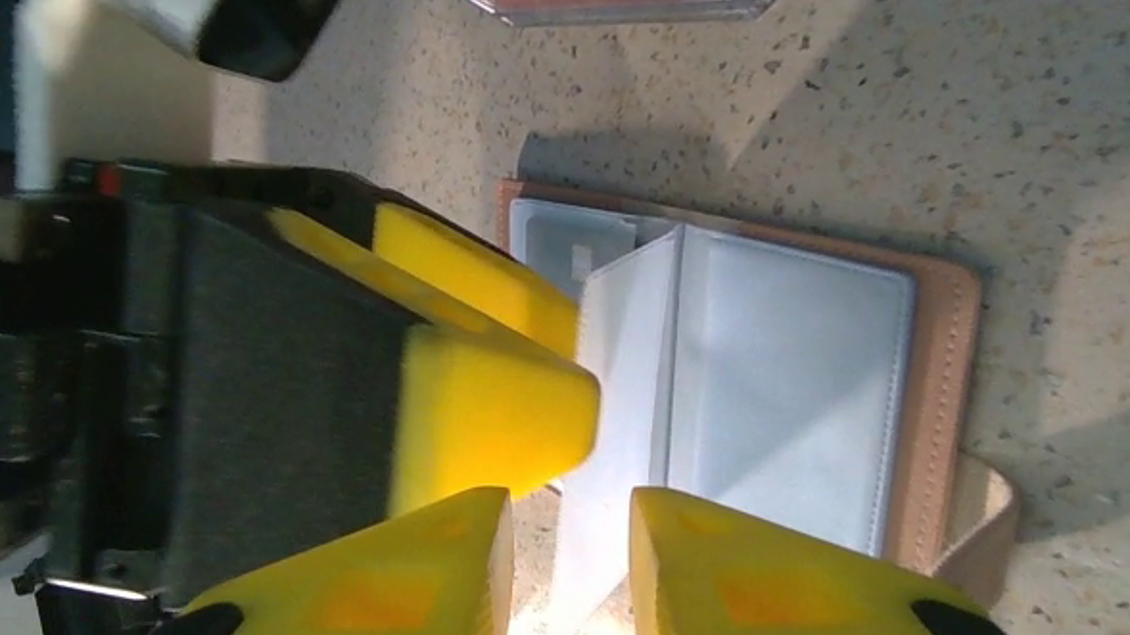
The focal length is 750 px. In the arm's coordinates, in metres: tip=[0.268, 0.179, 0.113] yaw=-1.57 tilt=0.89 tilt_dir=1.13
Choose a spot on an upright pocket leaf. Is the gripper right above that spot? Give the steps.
Upright pocket leaf: pixel (624, 392)
Spot straight below the gripper: (914, 370)
Offset right in the picture ≈ -0.067 m
Offset up in the picture ≈ -0.017 m
Picture right, in the arm's axes = (cos(yaw), sin(yaw)) = (cos(-1.57), sin(-1.57)) = (0.001, -1.000)
Picture up, in the arm's axes = (-sin(yaw), cos(yaw)) = (1.000, 0.001)
Move = offset right × picture right + offset up × picture up = -0.067 × (0.001, -1.000) + (-0.017) × (1.000, 0.001) = (-0.017, 0.067) m
Target = tip + move = (0.268, 0.179) + (-0.017, 0.067) = (0.251, 0.246) m
Length of the move = √((-0.017)² + 0.067²) = 0.069 m
Lined up (within 0.02 m)? 0.069 ≥ 0.02, so no
